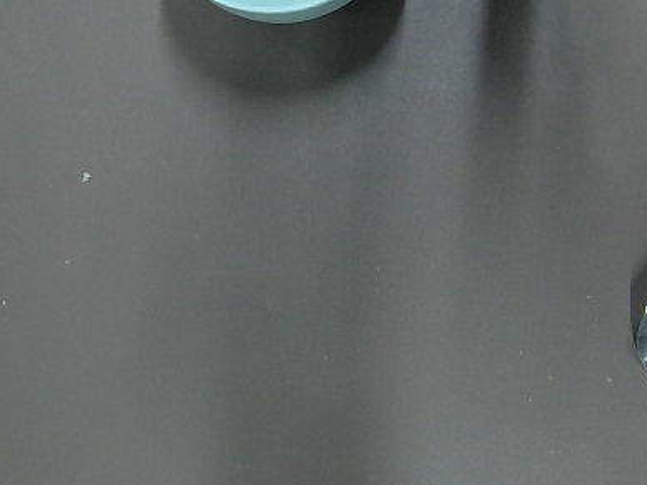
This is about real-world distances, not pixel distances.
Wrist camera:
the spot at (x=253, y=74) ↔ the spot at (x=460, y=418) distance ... 8 in
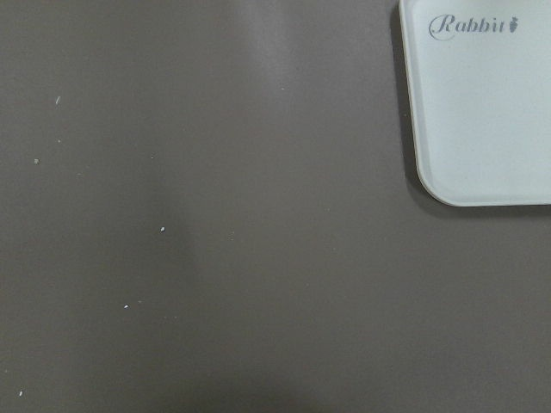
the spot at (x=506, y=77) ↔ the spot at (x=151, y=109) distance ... 13 in
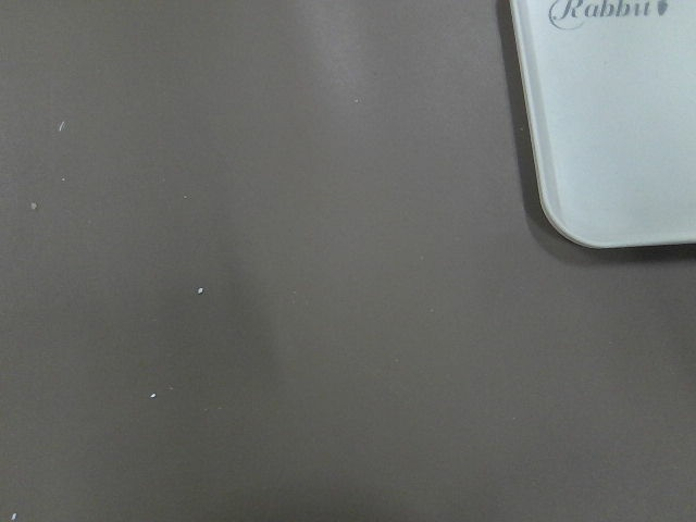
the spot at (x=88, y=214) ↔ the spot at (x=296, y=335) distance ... 6 in
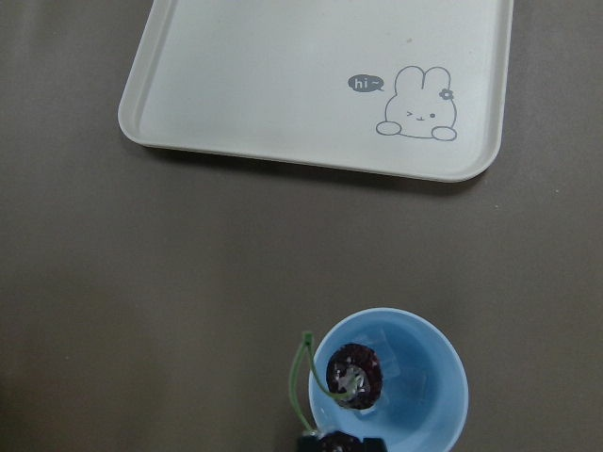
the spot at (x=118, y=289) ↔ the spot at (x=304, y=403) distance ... 7 in
